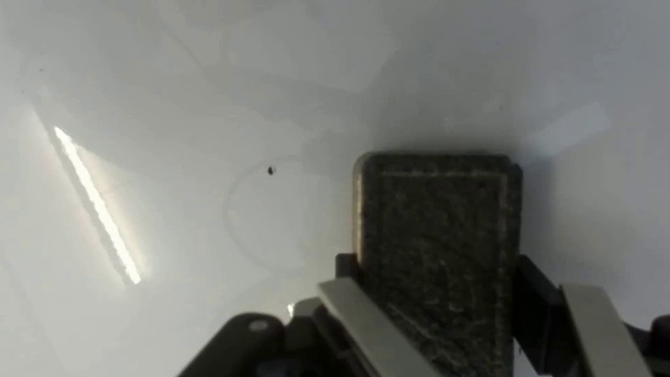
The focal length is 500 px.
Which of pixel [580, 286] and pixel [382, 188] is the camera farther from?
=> pixel [382, 188]
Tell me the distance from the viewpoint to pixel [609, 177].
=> about 6.8 inches
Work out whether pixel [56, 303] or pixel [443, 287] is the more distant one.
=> pixel [56, 303]
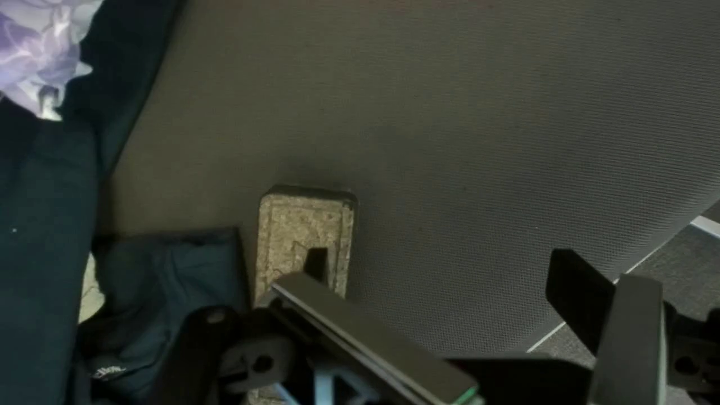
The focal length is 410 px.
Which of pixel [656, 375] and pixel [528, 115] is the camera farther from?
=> pixel [528, 115]
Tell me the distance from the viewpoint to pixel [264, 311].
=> about 4.5 inches
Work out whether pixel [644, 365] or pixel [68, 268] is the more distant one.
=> pixel [68, 268]
